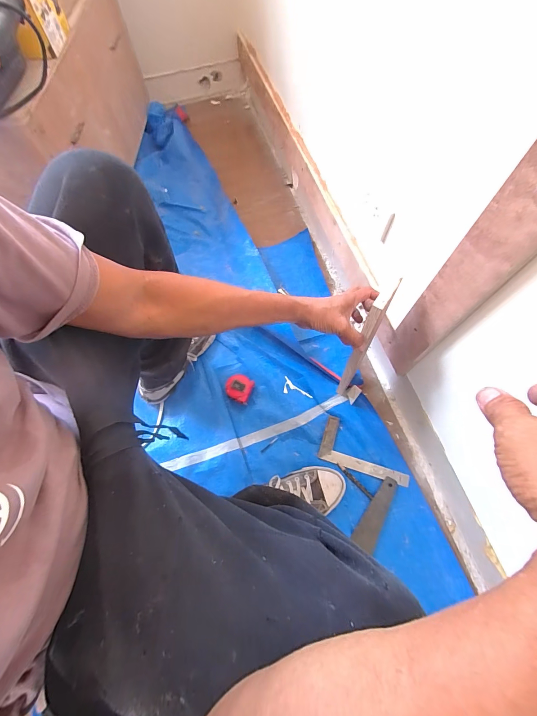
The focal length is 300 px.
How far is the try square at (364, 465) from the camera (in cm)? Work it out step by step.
Edges: (327, 420), (408, 486)
True span ~ 24.2 cm
Span in pixels = sqrt((408 - 327)**2 + (486 - 420)**2) = 104 px
Distance from the camera = focal length * true span / span in pixels = 300 * 24.2 / 104 = 69.8 cm
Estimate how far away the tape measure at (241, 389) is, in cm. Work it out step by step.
Edges: (226, 381), (251, 393)
True span ~ 7.0 cm
Span in pixels = sqrt((251 - 226)**2 + (393 - 381)**2) = 28 px
Distance from the camera = focal length * true span / span in pixels = 300 * 7.0 / 28 = 75.0 cm
